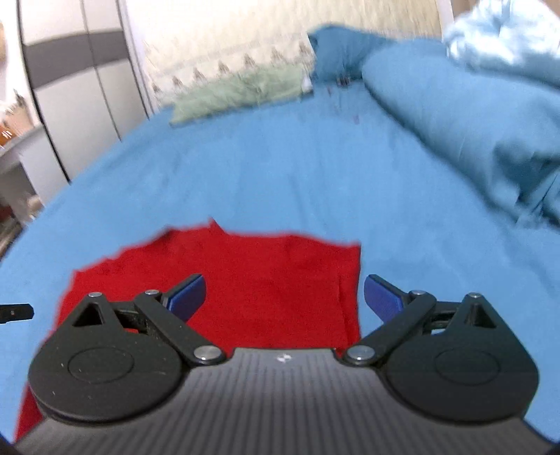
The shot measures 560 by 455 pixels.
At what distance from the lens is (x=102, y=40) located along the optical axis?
3.265 ft

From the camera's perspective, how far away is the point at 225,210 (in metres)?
0.421

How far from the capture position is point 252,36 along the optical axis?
1.142m

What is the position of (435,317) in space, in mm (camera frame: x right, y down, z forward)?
(55, 35, 78)

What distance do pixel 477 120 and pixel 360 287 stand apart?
285 millimetres

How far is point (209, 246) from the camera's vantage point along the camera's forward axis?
34.8 cm

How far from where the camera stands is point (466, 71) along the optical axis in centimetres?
33.3

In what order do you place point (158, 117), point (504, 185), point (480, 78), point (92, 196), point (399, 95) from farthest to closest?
1. point (158, 117)
2. point (92, 196)
3. point (399, 95)
4. point (480, 78)
5. point (504, 185)

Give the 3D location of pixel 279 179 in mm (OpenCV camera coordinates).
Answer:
(-9, -77, 471)

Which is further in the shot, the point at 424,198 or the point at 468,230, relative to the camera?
the point at 424,198

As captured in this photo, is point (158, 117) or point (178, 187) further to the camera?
point (158, 117)

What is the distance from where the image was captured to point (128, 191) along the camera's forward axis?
0.586 metres

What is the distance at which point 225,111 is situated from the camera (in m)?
1.012

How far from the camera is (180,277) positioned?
310 mm

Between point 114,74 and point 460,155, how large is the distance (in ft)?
5.883

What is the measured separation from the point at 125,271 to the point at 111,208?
11.16 inches

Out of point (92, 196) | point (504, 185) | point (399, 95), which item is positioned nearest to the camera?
point (504, 185)

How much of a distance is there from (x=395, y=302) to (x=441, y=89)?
17.77 inches

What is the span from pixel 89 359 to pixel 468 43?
62.4 cm

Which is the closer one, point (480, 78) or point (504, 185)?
point (504, 185)

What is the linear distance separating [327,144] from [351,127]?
12.3cm

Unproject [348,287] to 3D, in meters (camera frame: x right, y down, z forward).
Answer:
(0.065, 0.066, 0.249)

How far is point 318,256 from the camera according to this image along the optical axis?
0.965ft
